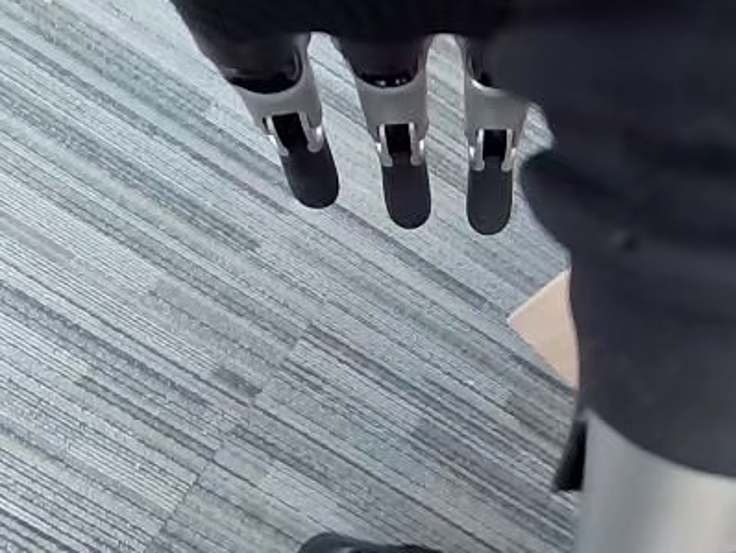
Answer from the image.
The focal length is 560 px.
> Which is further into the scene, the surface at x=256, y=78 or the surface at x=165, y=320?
the surface at x=165, y=320
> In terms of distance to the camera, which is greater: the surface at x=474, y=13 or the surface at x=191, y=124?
the surface at x=191, y=124
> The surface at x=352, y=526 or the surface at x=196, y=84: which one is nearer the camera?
the surface at x=352, y=526
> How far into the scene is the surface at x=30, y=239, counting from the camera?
61.4 cm
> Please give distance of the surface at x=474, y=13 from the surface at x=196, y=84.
68.1 cm
